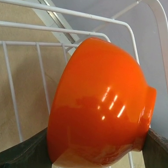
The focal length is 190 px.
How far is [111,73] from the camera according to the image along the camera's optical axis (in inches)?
4.38

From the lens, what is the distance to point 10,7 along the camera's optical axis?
0.201 meters

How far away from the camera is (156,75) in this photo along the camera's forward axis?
0.938 ft

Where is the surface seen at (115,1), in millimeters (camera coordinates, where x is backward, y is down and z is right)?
(-232, -102, 40)

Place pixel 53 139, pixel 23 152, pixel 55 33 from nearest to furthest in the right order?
pixel 23 152, pixel 53 139, pixel 55 33

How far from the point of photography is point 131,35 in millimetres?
198

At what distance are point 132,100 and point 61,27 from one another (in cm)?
17.3

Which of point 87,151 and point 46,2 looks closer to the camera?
point 87,151

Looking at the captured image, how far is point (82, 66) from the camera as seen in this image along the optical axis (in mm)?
112

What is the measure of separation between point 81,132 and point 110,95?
26 mm

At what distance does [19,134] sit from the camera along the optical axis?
0.189 metres

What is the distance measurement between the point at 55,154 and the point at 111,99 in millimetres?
47

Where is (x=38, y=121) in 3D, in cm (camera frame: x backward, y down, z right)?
(-20.5, 4.0, -4.7)

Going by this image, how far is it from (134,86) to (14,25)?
98mm

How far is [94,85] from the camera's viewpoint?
0.107 m

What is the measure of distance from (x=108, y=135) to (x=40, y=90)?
0.405ft

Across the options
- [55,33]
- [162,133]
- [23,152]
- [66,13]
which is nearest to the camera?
[23,152]

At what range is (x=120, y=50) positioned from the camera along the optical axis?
5.06 inches

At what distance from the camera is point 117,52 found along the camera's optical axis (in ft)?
0.407

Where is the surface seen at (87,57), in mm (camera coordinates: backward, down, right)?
(-116, -16, 3)

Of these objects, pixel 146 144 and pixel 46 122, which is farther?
pixel 46 122

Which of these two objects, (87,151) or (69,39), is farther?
(69,39)

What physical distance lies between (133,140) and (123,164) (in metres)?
0.191
